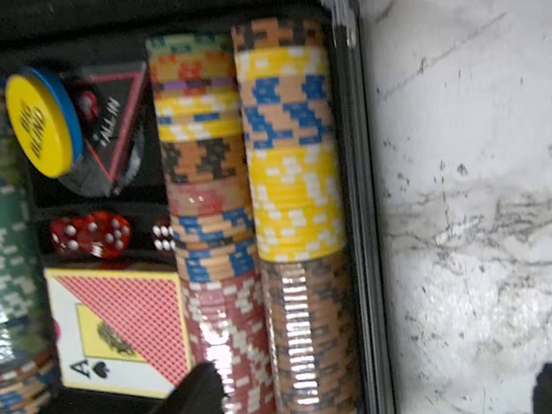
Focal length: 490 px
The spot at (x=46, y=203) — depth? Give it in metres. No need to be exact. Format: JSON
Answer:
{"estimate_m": 0.31}
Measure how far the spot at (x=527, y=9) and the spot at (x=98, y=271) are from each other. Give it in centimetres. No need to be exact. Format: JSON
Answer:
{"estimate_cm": 25}
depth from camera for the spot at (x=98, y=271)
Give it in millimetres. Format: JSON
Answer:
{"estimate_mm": 289}
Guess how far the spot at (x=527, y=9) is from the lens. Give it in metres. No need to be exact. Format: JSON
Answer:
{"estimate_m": 0.18}
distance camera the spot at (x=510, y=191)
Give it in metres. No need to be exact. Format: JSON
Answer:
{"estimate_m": 0.20}
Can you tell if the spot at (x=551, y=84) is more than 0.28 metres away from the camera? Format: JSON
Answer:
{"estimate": false}
